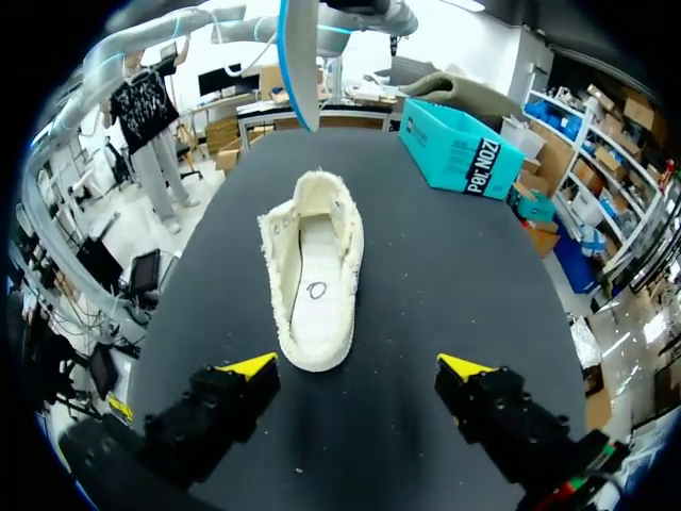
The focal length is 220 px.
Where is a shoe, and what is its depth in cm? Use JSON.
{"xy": [315, 277], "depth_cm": 27.3}
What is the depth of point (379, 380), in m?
0.216
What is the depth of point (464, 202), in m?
0.433
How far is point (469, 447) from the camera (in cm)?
16.7
